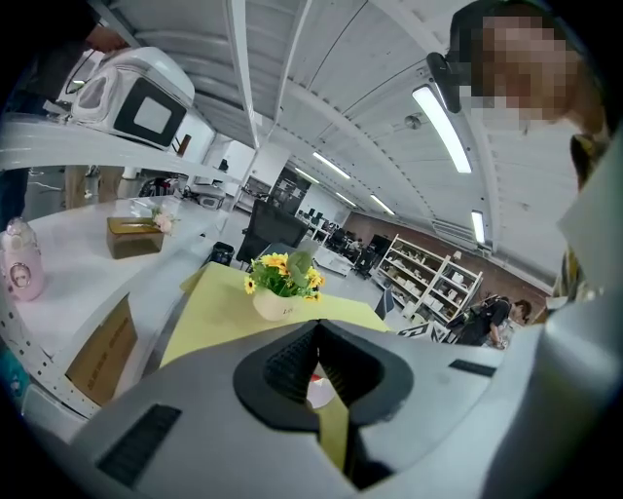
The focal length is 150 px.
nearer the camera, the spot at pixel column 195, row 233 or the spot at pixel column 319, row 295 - The spot at pixel column 319, row 295
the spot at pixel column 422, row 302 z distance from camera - 335 centimetres
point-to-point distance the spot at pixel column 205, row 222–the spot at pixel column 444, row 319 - 482 centimetres
